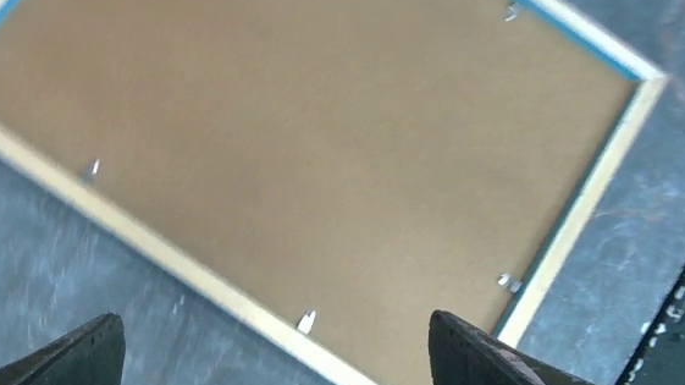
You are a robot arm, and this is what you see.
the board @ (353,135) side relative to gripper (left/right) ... right
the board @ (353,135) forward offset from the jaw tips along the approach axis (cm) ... 22.7
